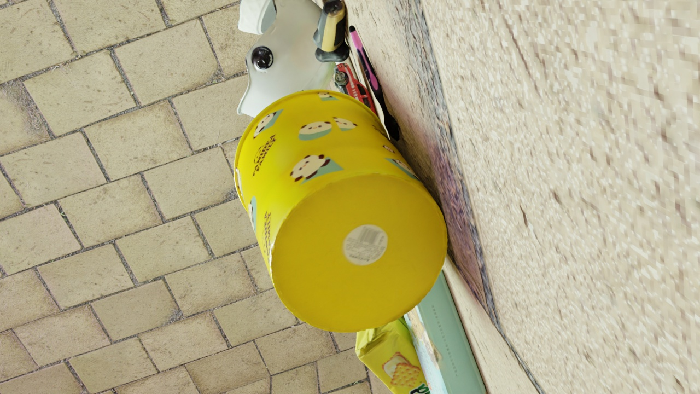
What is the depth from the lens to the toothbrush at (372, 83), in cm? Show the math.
Edge pixels: (348, 27), (398, 141)
Actual span parallel to the image plane ≈ 15.6 cm
Span in the image = √((398 − 348)² + (141 − 27)²) = 124 px
Focal length ≈ 500 px
Distance from the camera = focal length × actual span ÷ span in the image = 500 × 15.6 ÷ 124 = 62.9 cm
